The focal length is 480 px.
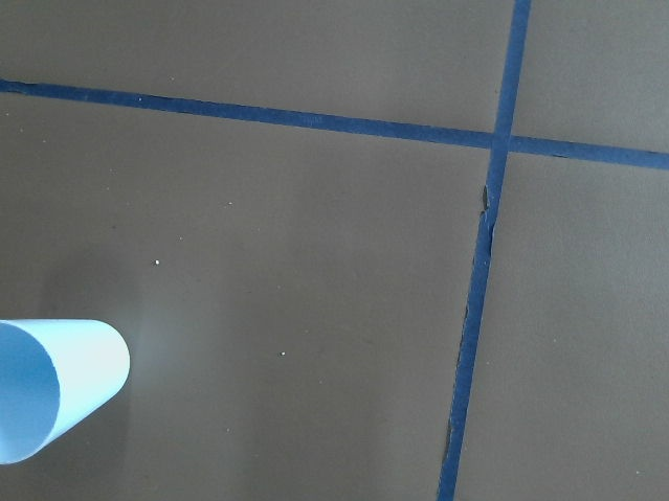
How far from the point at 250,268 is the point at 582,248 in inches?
8.36

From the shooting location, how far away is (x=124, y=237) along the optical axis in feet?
1.114

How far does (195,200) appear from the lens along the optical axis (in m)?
0.333

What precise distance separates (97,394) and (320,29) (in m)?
0.271

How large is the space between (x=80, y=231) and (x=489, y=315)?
0.939 feet

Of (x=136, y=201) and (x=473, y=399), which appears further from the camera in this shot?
(x=136, y=201)

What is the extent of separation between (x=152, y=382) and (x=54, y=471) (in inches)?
3.89

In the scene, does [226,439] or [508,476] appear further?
[226,439]

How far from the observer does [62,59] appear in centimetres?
34.8

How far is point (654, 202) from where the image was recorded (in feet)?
0.963

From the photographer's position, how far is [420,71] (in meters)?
0.314

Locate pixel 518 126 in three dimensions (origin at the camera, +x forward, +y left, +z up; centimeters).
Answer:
(30.5, -11.6, 7.9)

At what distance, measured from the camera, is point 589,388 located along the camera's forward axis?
0.974 ft

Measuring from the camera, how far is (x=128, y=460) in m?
0.336

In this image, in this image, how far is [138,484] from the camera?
33.5 centimetres

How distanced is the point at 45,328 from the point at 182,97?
6.80 inches

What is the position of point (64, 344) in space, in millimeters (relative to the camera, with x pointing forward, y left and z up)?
(269, 150, -52)

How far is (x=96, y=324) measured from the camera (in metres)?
0.322

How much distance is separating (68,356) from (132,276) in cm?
8.2

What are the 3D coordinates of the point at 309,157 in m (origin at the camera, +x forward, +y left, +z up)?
(0.323, 0.017, 0.062)

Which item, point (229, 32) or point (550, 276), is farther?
point (229, 32)
